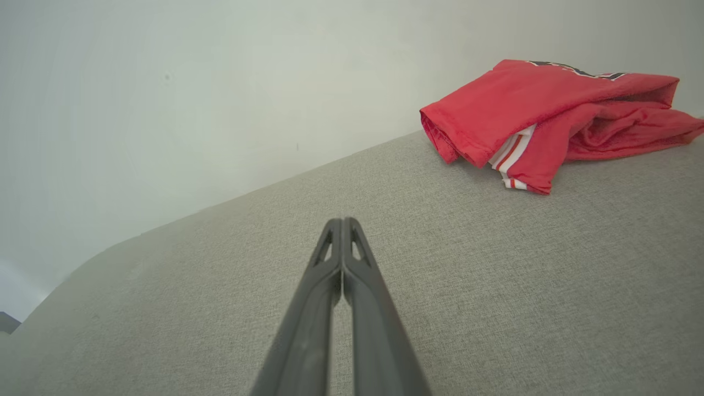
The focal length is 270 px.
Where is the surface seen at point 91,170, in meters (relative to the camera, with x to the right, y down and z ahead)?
(-0.668, -0.068, 0.671)

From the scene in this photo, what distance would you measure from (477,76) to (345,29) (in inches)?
11.52

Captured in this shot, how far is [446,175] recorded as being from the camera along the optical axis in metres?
0.305

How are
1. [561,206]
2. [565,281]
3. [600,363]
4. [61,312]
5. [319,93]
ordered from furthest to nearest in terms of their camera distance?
[319,93]
[61,312]
[561,206]
[565,281]
[600,363]

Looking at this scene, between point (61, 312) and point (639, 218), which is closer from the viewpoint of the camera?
point (639, 218)

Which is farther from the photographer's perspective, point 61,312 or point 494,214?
point 61,312

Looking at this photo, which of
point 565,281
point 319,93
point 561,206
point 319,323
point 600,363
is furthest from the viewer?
point 319,93

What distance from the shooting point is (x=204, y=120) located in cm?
61.3

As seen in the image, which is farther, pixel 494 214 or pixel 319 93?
pixel 319 93

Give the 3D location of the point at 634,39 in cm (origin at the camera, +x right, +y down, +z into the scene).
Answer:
(59.8, -33.2, 53.2)

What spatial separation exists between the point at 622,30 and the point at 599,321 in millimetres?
698

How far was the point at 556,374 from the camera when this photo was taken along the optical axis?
14.0cm

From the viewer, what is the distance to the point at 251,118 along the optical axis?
0.612 meters

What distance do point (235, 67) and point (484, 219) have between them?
56.0 cm

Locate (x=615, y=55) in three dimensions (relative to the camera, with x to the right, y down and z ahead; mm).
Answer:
(566, -303, 549)

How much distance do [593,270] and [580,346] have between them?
5.5 centimetres

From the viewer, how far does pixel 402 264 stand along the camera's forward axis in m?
0.226

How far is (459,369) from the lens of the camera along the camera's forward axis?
157 mm

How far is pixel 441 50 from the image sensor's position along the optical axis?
0.546 m

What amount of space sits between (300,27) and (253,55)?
0.110 meters

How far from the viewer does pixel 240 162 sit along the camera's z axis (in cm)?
66.8

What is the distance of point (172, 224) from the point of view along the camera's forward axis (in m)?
0.488

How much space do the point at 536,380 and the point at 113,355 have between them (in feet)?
1.188
